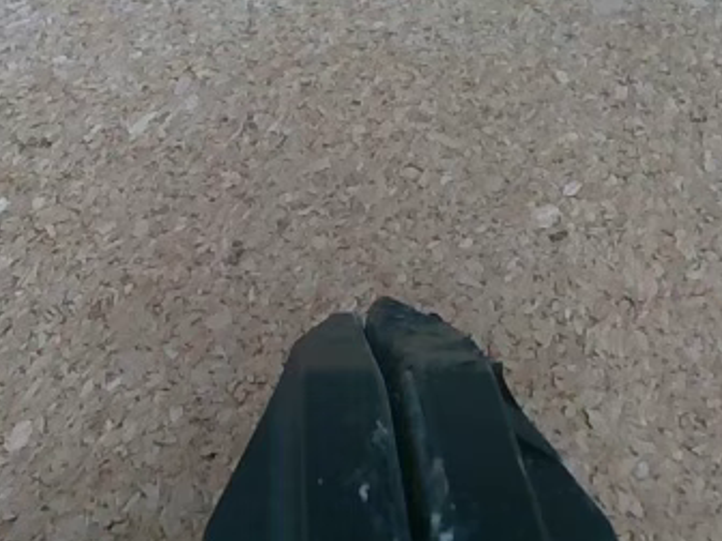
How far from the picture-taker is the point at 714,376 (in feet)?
0.360

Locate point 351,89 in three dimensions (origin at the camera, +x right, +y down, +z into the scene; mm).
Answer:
(-2, -29, 137)

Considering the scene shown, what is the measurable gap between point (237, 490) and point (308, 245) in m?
0.048

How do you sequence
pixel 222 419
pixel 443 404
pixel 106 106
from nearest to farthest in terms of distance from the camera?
pixel 443 404
pixel 222 419
pixel 106 106

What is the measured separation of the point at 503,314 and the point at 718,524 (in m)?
0.035

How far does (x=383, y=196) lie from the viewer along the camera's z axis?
124 millimetres

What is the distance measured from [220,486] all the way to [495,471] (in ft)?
0.130

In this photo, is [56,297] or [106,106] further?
[106,106]

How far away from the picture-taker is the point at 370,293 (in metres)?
0.114

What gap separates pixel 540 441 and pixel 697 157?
0.068m

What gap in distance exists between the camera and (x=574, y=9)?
153 millimetres

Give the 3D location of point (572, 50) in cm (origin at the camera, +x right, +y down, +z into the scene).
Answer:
(3.6, -3.7, 14.7)

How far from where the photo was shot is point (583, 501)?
7.6 centimetres

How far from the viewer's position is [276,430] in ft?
0.260

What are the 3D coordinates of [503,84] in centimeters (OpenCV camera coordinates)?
(2.3, -3.0, 14.0)

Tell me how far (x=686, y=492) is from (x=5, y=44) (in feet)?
0.404

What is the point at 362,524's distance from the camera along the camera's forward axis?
63 mm

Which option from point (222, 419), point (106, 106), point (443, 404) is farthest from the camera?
point (106, 106)

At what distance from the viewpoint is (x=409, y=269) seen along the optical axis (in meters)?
0.117

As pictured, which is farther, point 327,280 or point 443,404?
point 327,280

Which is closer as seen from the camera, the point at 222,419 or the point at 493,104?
the point at 222,419

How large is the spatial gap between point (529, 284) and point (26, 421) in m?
0.067

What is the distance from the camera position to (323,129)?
131 mm
